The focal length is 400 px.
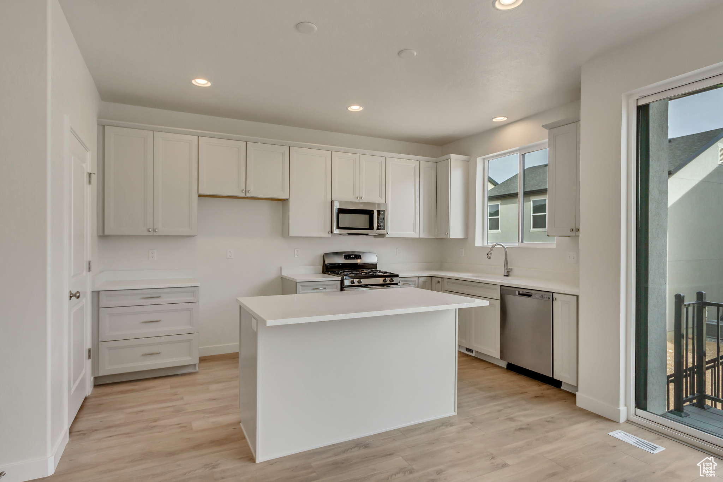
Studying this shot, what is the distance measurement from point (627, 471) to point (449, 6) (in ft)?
9.02

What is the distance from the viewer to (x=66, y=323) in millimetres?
2379

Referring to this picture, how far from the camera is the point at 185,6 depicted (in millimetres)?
2270

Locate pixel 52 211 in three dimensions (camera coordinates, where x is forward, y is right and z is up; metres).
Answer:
(2.10, -1.63, 0.15)

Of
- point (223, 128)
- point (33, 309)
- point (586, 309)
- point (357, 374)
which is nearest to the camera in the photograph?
point (33, 309)

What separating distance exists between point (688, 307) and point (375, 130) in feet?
11.4

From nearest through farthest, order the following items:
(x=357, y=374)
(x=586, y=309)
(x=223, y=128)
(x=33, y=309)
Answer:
(x=33, y=309), (x=357, y=374), (x=586, y=309), (x=223, y=128)

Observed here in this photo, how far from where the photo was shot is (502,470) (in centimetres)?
218

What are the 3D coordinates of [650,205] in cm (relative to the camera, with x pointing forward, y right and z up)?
(267, 194, 24)

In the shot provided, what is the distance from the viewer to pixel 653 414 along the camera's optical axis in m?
2.66

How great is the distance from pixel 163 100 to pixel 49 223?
2141mm

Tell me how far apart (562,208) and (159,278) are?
3903 millimetres

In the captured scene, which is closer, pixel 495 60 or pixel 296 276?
pixel 495 60

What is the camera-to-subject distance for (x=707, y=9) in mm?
2252

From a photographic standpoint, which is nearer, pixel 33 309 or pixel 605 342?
pixel 33 309

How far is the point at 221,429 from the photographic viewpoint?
2.63m

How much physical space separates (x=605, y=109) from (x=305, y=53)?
217 cm

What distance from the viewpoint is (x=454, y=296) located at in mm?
2926

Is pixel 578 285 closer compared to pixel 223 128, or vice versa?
pixel 578 285

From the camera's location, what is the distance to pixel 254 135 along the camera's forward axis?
4.46 m

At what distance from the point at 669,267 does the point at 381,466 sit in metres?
2.21

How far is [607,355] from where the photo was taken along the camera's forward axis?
9.30 feet

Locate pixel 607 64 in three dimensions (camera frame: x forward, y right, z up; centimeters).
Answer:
(282, 174, 125)
